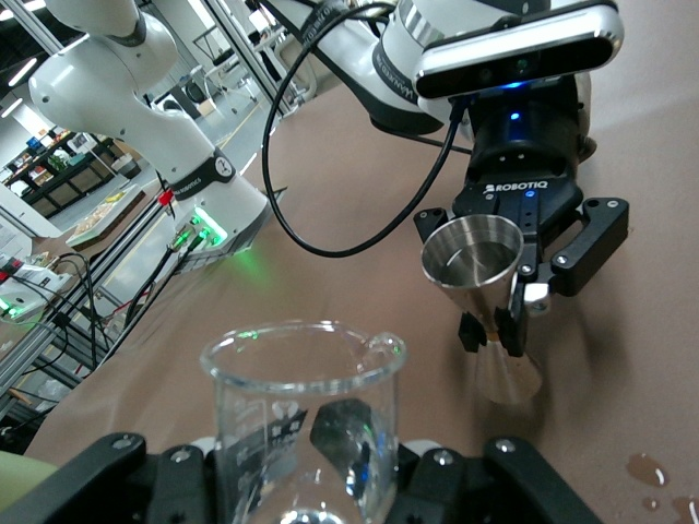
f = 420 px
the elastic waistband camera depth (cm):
Not in view
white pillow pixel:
Not visible
